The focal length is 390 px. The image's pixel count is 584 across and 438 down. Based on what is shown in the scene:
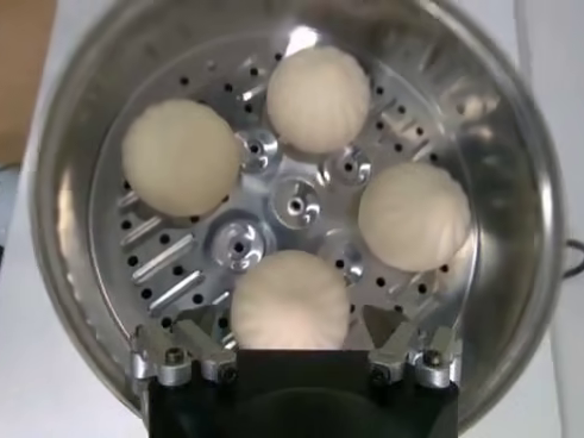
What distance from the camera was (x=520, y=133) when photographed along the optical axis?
24.2 centimetres

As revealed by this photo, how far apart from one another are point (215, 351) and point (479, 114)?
0.225m

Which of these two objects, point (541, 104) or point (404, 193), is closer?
point (404, 193)

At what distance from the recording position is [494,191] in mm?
255

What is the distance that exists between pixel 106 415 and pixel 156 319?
0.597 feet

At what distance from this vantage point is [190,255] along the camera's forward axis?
261 millimetres

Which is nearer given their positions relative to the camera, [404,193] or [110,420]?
[404,193]

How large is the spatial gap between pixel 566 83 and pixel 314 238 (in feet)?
1.357

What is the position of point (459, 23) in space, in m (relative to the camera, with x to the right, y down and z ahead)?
(0.106, -0.124, 0.251)

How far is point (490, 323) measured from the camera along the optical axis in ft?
0.739

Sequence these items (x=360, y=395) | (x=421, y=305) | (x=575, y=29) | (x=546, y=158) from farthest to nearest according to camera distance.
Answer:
(x=575, y=29), (x=421, y=305), (x=546, y=158), (x=360, y=395)

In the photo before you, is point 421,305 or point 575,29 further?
point 575,29

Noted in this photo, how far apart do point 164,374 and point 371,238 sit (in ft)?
0.560

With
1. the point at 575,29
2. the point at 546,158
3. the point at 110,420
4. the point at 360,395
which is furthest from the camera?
the point at 575,29

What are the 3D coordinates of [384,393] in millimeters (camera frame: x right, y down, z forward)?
(33, 62, 140)

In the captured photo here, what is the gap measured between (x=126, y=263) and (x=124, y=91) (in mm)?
114

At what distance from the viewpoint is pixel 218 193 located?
0.253m

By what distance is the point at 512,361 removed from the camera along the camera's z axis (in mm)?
205

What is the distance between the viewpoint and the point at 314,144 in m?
0.271

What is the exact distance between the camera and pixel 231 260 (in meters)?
0.265

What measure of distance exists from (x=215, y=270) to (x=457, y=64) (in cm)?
21.2

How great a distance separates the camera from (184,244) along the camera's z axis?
10.31 inches

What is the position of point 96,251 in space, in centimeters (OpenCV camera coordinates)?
(-12.3, 2.1, 23.9)
